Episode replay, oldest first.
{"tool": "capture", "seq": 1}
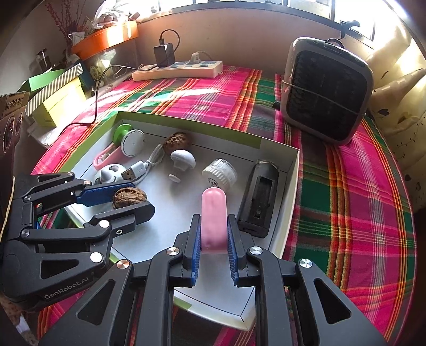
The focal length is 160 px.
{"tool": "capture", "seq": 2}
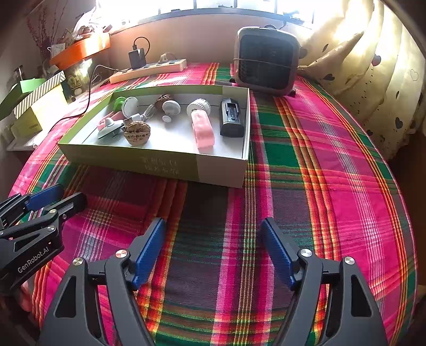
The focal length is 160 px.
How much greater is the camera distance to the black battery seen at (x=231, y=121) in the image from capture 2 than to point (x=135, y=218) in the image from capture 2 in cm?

~4.4 centimetres

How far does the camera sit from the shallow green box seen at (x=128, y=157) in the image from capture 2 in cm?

~13.5 centimetres

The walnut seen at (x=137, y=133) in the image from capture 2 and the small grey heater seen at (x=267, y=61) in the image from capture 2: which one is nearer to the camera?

the walnut

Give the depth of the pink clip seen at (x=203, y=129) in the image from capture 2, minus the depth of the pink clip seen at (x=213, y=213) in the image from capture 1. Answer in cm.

4.9 centimetres

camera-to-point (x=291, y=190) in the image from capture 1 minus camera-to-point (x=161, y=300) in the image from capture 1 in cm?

~6.8 centimetres

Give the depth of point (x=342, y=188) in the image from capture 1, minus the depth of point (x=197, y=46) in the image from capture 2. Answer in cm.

-29.7 centimetres

